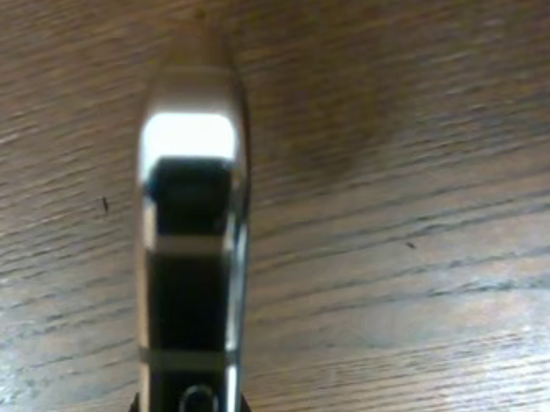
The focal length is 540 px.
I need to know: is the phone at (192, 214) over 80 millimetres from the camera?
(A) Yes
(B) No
B
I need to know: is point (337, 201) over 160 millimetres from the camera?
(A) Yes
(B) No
B
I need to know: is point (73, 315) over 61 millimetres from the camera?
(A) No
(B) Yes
B
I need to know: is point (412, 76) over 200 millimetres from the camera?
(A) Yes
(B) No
B
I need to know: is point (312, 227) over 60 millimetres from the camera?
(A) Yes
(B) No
A
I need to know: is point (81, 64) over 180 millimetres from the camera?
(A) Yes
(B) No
B
